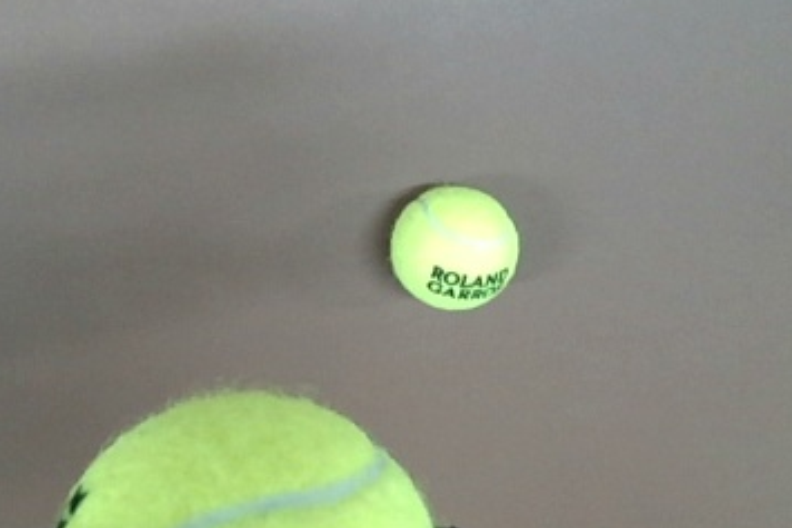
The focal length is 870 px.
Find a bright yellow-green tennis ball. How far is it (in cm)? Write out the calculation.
Location: (451, 239)
Opposite edges: (409, 203), (498, 291)
Span in the image = √((498 − 409)² + (291 − 203)²) = 125 px
True span ≈ 6.5 cm
Depth = focal length × true span ÷ span in the image = 870 × 6.5 ÷ 125 = 45.2 cm
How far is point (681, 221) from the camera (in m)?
0.496
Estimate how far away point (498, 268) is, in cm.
44.5
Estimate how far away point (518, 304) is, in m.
0.512
